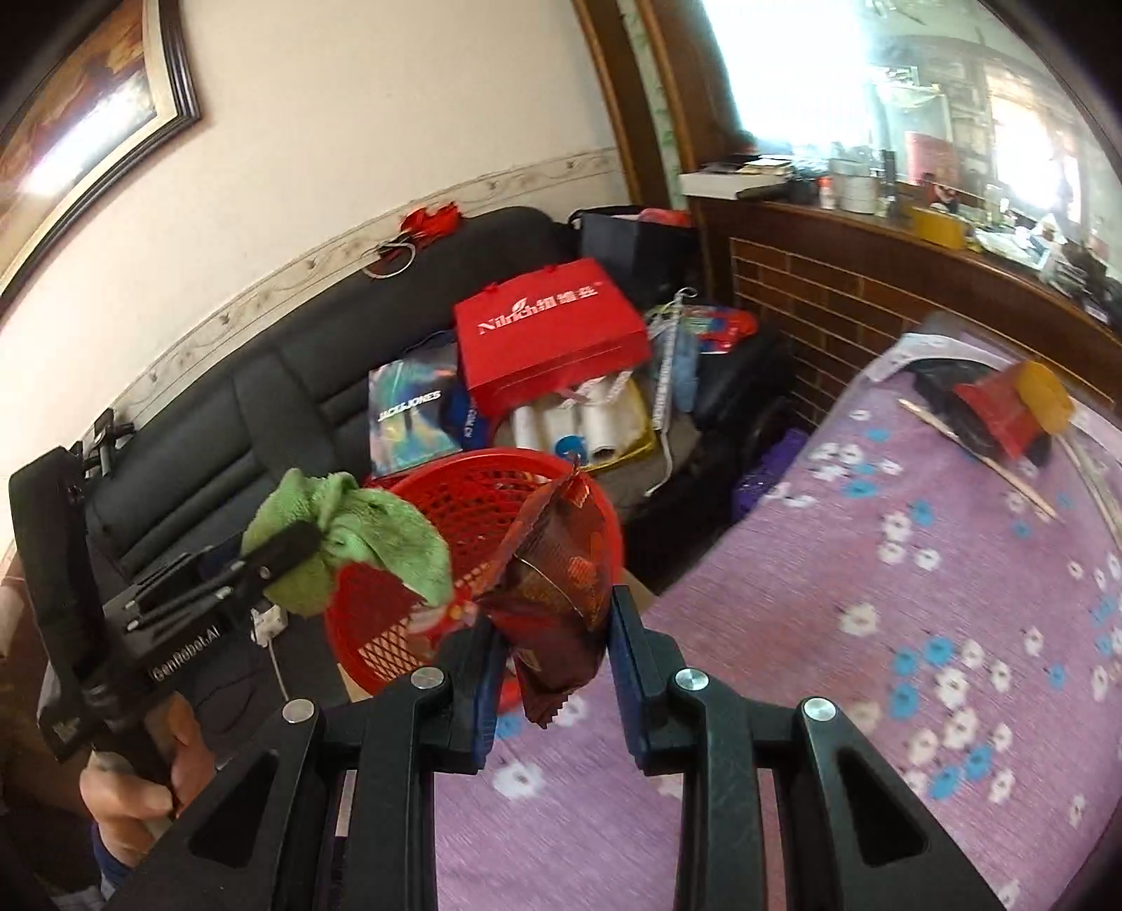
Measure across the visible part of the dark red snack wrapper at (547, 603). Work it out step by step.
Real size ≈ 3.0 cm
Opposite edges: (496, 626), (612, 575)
Size in the image = sqrt((612 - 496)^2 + (626 - 575)^2) = 127 px
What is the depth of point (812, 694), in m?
0.18
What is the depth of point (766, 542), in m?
0.25
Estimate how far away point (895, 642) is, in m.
0.18
